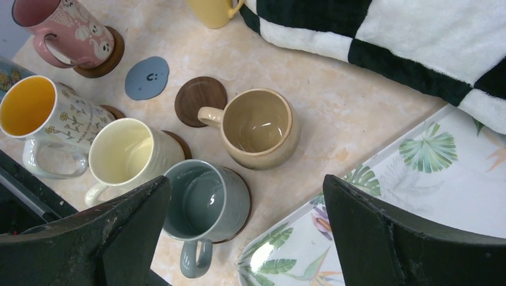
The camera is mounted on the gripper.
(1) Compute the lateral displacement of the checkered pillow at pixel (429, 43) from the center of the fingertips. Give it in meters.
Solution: right by 0.198
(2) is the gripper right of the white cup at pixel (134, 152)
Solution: Yes.
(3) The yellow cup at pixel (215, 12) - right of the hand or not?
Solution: No.
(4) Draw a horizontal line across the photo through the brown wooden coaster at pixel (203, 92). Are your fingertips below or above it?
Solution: Below.
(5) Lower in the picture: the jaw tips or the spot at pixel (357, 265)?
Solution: The spot at pixel (357, 265).
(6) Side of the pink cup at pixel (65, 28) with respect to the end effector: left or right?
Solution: left
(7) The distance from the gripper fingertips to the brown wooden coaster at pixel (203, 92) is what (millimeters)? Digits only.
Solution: 306
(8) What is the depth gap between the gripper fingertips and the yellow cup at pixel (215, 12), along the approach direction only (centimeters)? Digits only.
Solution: 35.8
